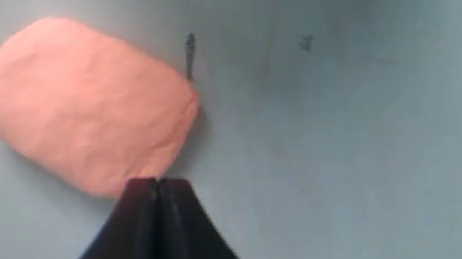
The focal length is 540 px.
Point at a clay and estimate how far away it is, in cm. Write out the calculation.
Pixel: (87, 105)
Endpoints: (50, 169), (121, 40)
Size in the image = √((121 − 50)² + (169 − 40)²) = 147 px
Physical size ≈ 4.0 cm
Distance = focal length × physical size ÷ size in the image = 540 × 4.0 ÷ 147 = 14.7 cm
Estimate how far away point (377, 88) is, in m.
0.152
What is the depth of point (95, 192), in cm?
14.9
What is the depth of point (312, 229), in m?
0.166
